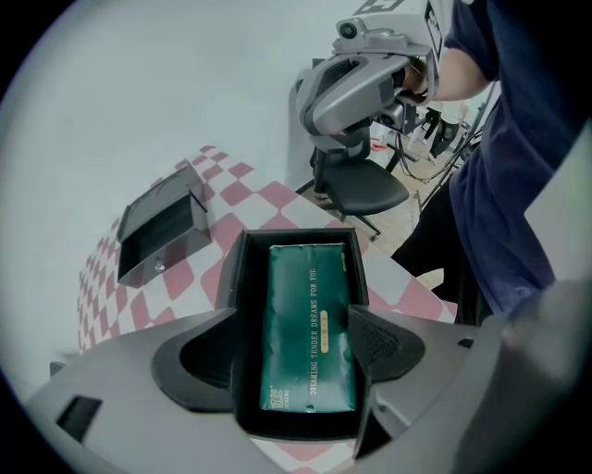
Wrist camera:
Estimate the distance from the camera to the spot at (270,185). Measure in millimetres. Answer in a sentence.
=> Along the camera's viewing axis, the spot at (270,185) is 333 millimetres out.
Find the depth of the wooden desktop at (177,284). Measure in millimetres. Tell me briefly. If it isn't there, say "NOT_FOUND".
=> NOT_FOUND
